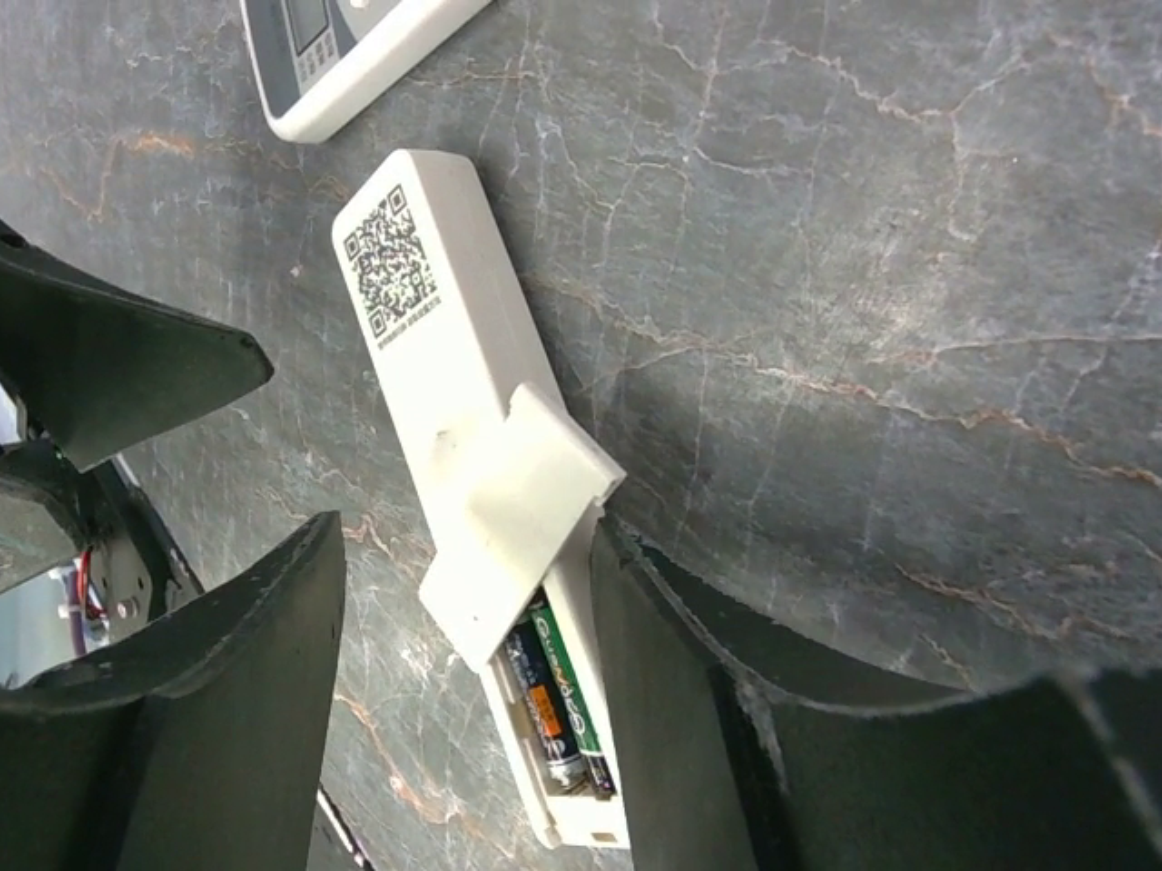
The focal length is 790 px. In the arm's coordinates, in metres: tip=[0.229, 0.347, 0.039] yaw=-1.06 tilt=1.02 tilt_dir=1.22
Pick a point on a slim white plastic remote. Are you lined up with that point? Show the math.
Slim white plastic remote: at (514, 472)
Spot straight below the gripper: (501, 516)
Error right in the picture ≈ 0.005 m
Error up in the picture ≈ 0.010 m
Picture right, in the arm's axes = (cos(yaw), sin(yaw)) = (cos(-1.06), sin(-1.06)) = (0.489, -0.872)
Picture up, in the arm's axes = (-sin(yaw), cos(yaw)) = (0.872, 0.489)
Move = error right × picture right + error up × picture up = 0.005 × (0.489, -0.872) + 0.010 × (0.872, 0.489) = (0.011, 0.001) m
New position = tip + move = (0.229, 0.347) + (0.011, 0.001) = (0.240, 0.348) m
Length of the move = √(0.011² + 0.001²) = 0.011 m
Lined up (within 0.02 m)? 0.011 < 0.02, so yes
